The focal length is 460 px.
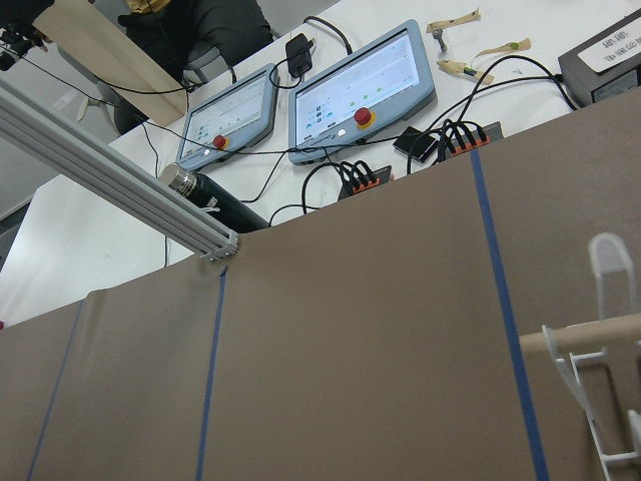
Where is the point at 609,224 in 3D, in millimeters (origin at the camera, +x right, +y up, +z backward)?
(269, 13, -432)

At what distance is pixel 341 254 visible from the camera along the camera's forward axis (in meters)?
0.60

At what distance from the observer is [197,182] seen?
2.354 feet

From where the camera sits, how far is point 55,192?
5.253 ft

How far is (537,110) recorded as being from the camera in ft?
2.16

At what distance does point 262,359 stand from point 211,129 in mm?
695

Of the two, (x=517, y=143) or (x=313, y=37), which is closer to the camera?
(x=517, y=143)

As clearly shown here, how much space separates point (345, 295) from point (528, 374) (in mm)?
226

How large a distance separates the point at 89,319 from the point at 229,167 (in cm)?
42.4

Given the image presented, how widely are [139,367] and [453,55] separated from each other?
73.5cm

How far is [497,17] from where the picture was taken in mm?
786

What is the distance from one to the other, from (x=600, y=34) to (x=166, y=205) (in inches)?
23.47

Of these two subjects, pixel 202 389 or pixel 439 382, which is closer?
pixel 439 382

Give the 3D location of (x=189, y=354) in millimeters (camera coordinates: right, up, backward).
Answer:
(-193, -168, -676)

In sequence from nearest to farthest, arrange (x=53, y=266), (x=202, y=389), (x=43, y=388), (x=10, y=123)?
1. (x=10, y=123)
2. (x=202, y=389)
3. (x=43, y=388)
4. (x=53, y=266)

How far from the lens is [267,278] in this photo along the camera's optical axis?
0.66 m

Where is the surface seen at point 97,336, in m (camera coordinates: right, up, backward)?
(-0.405, -0.176, -0.837)

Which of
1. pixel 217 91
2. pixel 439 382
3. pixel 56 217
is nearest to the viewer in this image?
pixel 439 382

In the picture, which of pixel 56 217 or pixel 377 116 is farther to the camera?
pixel 56 217

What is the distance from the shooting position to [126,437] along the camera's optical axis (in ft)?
2.20

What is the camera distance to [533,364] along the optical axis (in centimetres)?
41.4

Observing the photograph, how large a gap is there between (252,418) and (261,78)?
0.80m

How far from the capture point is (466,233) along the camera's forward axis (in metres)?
0.51
